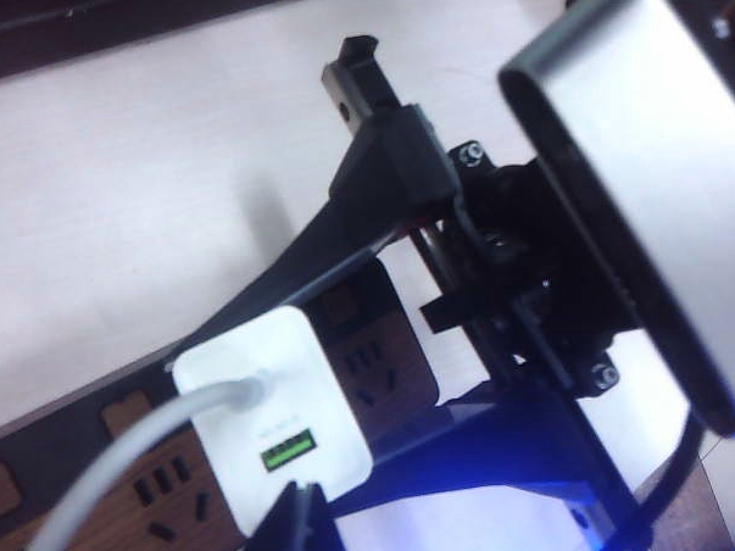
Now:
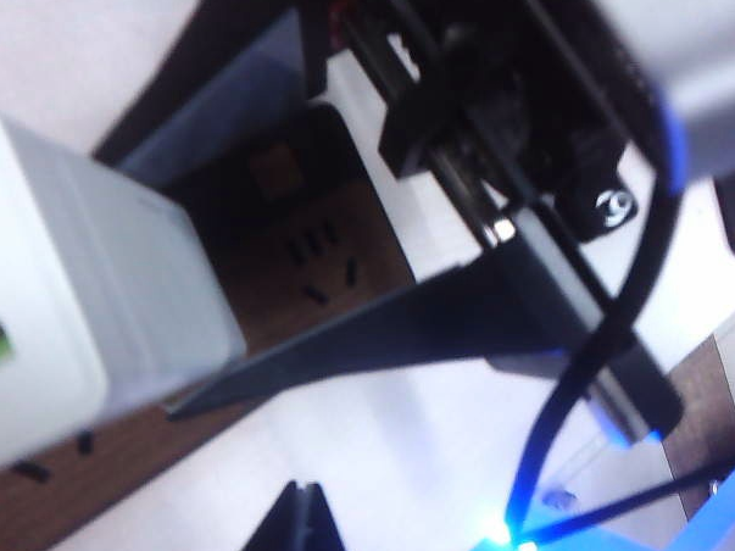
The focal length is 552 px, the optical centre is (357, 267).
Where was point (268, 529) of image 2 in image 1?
on the gripper
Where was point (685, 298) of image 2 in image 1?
[652, 410]
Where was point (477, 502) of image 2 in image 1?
out of view
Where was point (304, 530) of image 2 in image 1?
on the gripper
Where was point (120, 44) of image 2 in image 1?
[234, 217]
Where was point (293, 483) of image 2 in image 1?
on the gripper
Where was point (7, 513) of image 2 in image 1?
out of view
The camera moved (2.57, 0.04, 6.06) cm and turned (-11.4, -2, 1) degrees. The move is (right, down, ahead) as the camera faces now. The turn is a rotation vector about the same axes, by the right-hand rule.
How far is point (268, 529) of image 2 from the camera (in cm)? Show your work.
Match in image 1: it moves with the camera, so can't triangulate
Depth by eye ≈ 8.1 cm
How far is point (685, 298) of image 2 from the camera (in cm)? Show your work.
Match in image 1: (652, 410)
Lens distortion: small
With the camera's turn undone = (652, 410) rotated by (11.4, 2, -1) degrees = (669, 294)
Parallax in x = 669 − 685 = -16 px
Pixels from centre = 669 − 357 = 312 px
Depth = (focal length × move right − pixels from centre × move ahead) ÷ parallax = (552 × 2.57 − 312 × 6.06) ÷ (-16) = (1418.64 − 1890.72) ÷ (-16) = -472.08 ÷ (-16) = 29.5 cm
